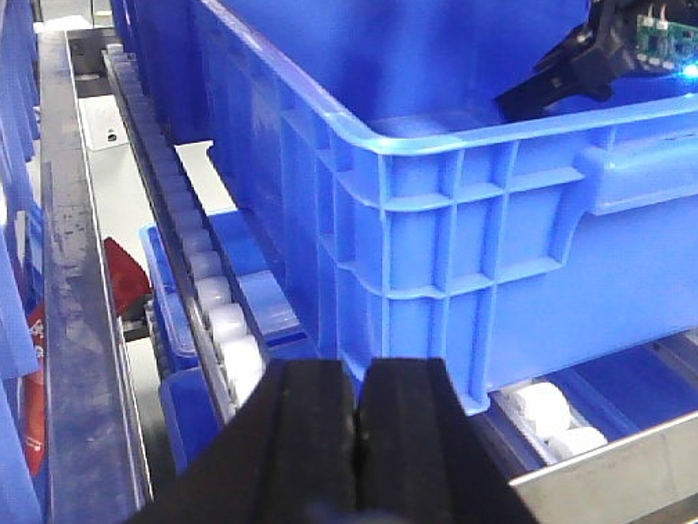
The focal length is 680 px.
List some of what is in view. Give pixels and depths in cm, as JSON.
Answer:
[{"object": "blue bin", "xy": [497, 205], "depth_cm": 29.9}]

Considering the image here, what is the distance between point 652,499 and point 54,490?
0.968 feet

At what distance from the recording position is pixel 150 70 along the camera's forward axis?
0.626 metres

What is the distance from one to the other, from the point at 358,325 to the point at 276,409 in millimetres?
254

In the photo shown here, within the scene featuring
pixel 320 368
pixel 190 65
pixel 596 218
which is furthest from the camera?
pixel 190 65

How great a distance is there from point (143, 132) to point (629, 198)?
507mm

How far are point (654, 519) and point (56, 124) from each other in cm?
57.3

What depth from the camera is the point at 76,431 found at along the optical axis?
0.319 meters

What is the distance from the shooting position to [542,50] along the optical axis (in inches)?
24.38

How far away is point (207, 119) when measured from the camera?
0.650 m

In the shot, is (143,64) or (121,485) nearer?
(121,485)

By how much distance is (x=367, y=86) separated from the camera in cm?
68.4

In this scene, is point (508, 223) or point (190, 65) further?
point (190, 65)

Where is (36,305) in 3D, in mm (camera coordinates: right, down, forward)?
(-181, 25, 397)

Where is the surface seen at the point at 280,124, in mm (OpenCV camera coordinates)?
(-40, -80, 387)

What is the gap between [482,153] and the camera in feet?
0.931

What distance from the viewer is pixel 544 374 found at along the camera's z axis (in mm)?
408

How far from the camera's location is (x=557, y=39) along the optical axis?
1.973 ft
